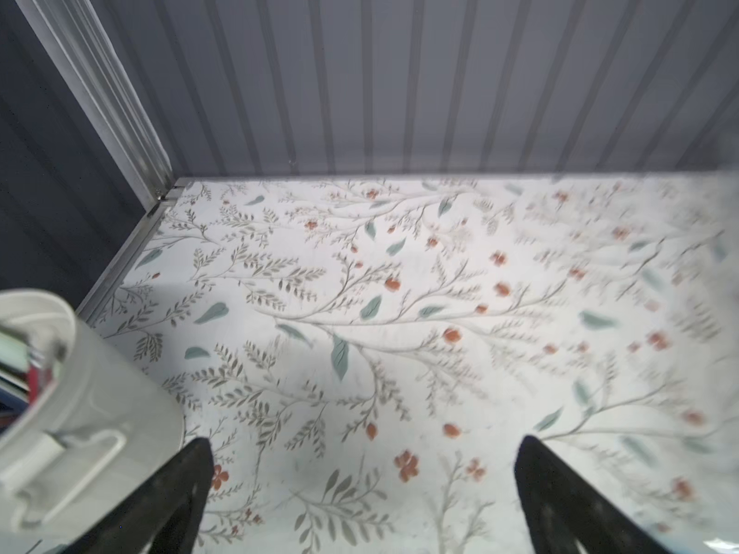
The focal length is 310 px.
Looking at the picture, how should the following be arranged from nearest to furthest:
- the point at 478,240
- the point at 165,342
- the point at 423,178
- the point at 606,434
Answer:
1. the point at 606,434
2. the point at 165,342
3. the point at 478,240
4. the point at 423,178

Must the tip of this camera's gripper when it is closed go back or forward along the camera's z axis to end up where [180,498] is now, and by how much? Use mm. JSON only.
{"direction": "back", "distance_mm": 17}

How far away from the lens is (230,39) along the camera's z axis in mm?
358

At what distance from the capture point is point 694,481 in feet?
0.689

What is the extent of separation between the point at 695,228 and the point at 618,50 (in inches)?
8.31

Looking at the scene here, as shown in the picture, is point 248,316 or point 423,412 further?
point 248,316

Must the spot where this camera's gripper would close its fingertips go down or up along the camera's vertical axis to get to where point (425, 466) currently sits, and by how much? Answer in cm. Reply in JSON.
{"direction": "down", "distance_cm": 7.1}

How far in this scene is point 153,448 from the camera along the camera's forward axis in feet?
0.606

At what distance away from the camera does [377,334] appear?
275 mm

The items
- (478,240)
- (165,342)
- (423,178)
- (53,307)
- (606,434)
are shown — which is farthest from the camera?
(423,178)

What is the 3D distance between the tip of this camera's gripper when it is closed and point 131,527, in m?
0.057

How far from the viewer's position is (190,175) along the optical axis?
0.484m

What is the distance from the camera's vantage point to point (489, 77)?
383 millimetres

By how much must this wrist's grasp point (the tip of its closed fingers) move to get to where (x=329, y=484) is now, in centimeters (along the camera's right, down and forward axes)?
(-2.5, 7.9, 11.1)

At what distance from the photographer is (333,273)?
31.9 cm

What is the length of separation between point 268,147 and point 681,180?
0.567 meters

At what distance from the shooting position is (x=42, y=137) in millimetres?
317

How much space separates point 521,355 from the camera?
0.265 metres

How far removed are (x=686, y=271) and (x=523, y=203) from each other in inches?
6.61

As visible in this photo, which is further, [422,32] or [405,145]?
[405,145]

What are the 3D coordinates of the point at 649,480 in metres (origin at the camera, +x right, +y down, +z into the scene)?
(0.186, 0.126, 0.210)

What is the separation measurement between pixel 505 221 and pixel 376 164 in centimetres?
20.3

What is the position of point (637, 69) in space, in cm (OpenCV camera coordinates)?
(31.8, -23.2, 37.6)

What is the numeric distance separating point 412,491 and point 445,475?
0.96 inches

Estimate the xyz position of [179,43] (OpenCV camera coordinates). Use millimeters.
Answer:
(-224, -259, 361)

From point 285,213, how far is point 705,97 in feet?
1.775
